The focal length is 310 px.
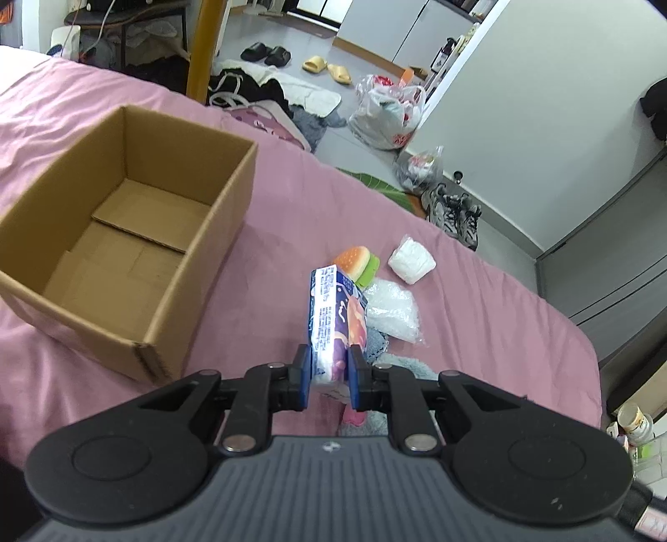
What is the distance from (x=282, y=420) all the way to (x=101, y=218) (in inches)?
9.23

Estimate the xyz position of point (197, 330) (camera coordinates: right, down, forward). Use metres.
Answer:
(-0.101, 0.040, 0.218)

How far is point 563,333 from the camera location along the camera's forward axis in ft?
1.24

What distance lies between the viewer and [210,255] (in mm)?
196

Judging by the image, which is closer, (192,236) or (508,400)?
(508,400)

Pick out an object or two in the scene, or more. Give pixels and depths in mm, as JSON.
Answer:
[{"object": "tissue pack", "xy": [336, 325], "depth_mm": 147}]

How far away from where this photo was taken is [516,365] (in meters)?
0.32

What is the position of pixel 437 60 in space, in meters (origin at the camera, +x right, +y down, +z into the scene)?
(0.478, -0.966, 1.062)

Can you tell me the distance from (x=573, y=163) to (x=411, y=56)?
140.2cm

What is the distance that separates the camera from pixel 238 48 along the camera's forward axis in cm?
132.6

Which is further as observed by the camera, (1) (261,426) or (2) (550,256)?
(2) (550,256)

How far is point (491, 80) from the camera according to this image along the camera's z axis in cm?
81.9

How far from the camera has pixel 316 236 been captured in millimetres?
307

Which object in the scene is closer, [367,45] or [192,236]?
[192,236]

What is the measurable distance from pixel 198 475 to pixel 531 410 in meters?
0.08

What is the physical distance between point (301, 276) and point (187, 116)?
261 mm

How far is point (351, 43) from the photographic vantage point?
174.5 cm

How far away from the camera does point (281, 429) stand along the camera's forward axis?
0.660ft
